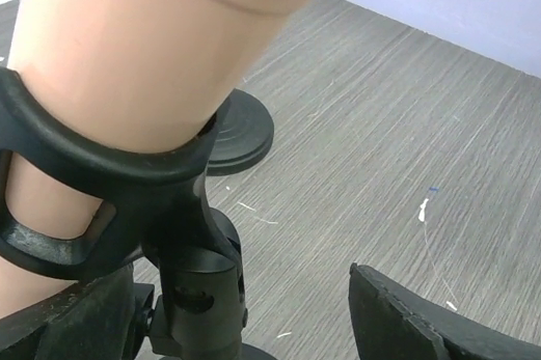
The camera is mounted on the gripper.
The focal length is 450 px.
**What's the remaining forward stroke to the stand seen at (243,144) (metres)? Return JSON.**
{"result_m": 0.220}

